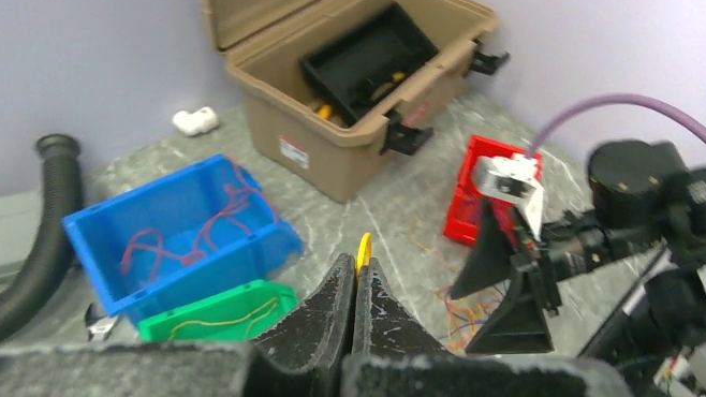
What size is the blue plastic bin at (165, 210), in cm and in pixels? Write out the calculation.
True size ≈ 23.9 cm
Edge pixels: (90, 279), (269, 205)
Apparent size = √((269 - 90)² + (279 - 205)²) = 194 px
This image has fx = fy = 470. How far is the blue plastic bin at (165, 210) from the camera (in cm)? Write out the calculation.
Depth = focal length × true size / apparent size = 470 × 23.9 / 194 = 57.9 cm
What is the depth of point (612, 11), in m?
0.739
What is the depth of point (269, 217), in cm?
65.4
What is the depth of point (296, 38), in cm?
73.6
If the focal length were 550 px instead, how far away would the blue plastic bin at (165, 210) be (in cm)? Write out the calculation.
Depth = focal length × true size / apparent size = 550 × 23.9 / 194 = 67.8 cm
